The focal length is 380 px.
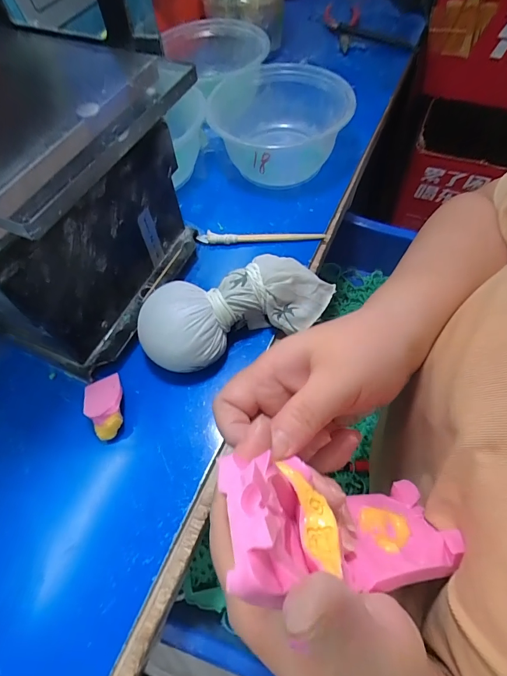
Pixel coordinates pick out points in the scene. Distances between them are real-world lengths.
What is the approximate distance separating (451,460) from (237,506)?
4.93 inches

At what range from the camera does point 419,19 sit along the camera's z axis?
525 mm

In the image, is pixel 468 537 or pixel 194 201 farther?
pixel 194 201

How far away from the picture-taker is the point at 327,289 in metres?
0.30

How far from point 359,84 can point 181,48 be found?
222 mm

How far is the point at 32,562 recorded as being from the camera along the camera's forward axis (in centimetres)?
22.6

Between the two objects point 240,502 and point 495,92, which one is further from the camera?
point 495,92

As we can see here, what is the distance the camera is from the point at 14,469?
0.25 metres

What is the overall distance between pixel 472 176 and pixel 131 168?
0.51 meters

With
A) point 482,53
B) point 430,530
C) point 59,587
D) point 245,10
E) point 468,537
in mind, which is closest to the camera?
point 468,537

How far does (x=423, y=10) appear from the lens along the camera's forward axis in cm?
52.4

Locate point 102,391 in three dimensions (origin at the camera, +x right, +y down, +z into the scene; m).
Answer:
(-0.105, 0.038, 0.264)

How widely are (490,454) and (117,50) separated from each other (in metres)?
0.29

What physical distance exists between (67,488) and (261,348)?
16.2 centimetres

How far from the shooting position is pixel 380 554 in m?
0.18

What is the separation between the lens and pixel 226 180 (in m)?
0.39

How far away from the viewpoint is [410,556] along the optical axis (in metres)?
0.18

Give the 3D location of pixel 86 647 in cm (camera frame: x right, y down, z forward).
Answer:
(-9.1, 16.8, 20.6)

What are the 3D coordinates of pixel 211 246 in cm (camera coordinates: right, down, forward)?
(-3.8, -8.3, 34.4)

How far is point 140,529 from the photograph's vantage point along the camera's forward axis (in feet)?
0.76

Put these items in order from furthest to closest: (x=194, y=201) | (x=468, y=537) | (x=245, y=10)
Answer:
(x=245, y=10) → (x=194, y=201) → (x=468, y=537)

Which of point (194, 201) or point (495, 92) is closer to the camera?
point (194, 201)

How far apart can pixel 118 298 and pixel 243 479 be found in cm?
19.8
